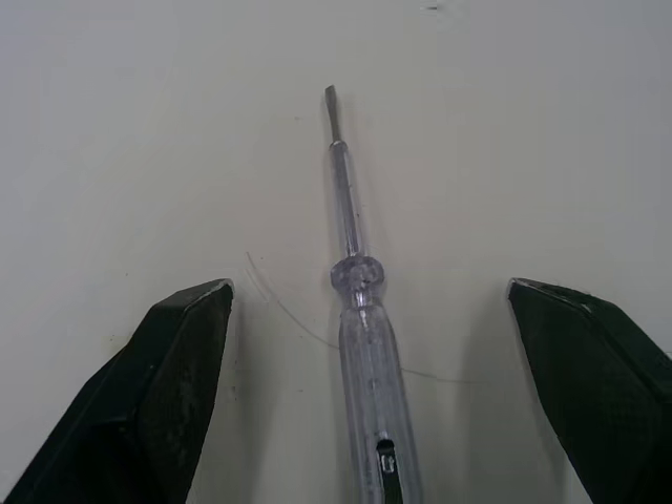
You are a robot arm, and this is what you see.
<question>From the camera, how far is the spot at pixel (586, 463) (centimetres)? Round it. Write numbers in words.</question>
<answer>Seven centimetres</answer>
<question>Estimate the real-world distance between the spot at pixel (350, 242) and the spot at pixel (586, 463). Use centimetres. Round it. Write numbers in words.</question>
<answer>Seven centimetres</answer>
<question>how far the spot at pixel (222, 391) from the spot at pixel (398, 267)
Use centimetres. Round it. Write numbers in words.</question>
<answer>Five centimetres</answer>
